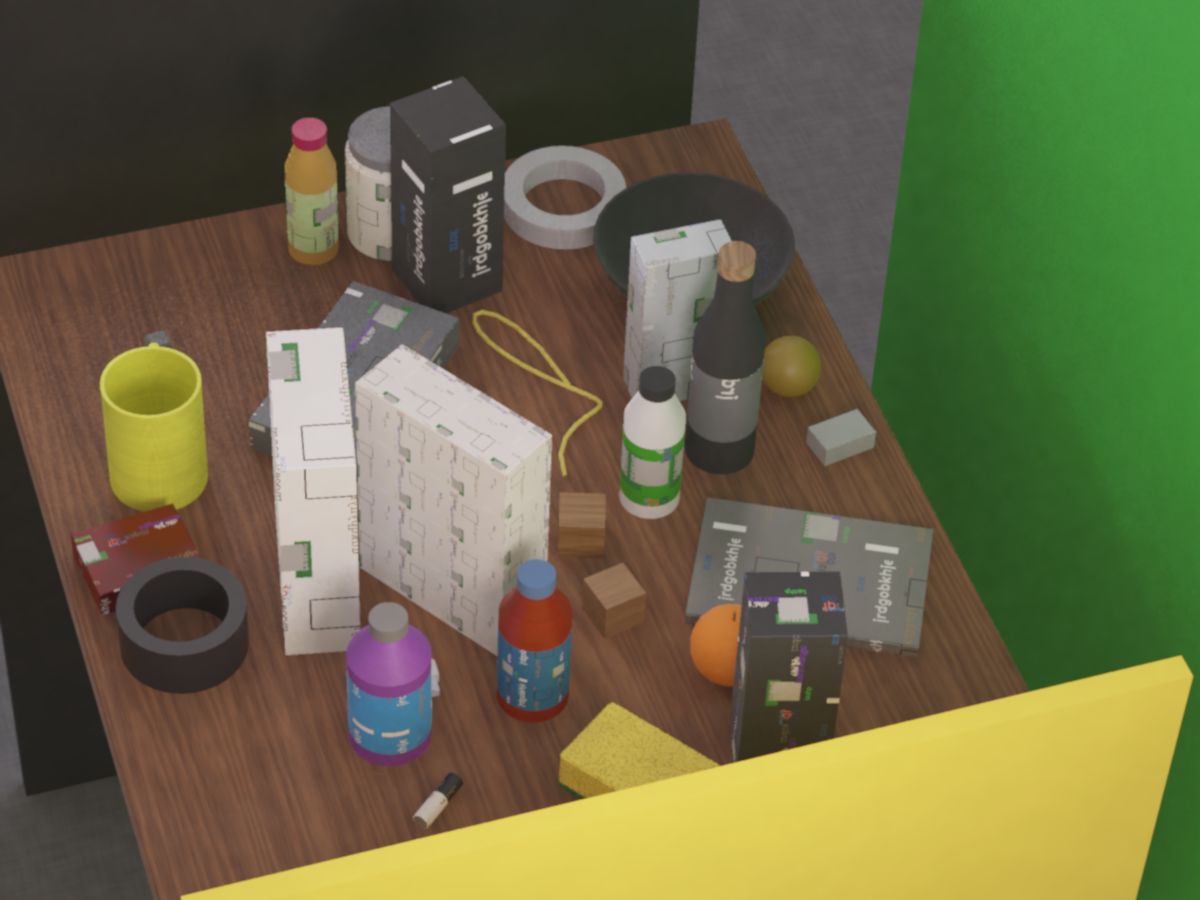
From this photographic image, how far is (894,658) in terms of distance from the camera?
2.745m

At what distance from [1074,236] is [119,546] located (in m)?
0.872

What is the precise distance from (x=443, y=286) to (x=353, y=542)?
0.406m

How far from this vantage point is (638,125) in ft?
10.926

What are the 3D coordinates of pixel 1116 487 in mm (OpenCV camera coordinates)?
(456, 33, 2977)

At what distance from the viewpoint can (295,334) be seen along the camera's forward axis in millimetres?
2664

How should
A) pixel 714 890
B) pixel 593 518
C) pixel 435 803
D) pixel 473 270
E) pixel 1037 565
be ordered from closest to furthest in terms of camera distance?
pixel 714 890, pixel 435 803, pixel 593 518, pixel 473 270, pixel 1037 565

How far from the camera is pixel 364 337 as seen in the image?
2925 mm

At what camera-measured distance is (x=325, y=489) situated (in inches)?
101.80

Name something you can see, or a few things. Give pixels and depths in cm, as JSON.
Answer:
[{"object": "block", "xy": [581, 525], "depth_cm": 278.1}, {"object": "bottle", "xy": [311, 195], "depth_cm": 297.6}]

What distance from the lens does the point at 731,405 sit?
110.89 inches

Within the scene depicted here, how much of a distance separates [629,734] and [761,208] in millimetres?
619

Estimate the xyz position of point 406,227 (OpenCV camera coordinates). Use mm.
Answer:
(-170, -196, 2965)

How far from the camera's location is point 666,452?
2784 millimetres

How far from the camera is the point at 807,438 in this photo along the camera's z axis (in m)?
2.902

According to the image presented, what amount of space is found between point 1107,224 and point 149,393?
82.6cm

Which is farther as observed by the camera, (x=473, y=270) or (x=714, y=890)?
(x=473, y=270)

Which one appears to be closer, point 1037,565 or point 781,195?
point 1037,565
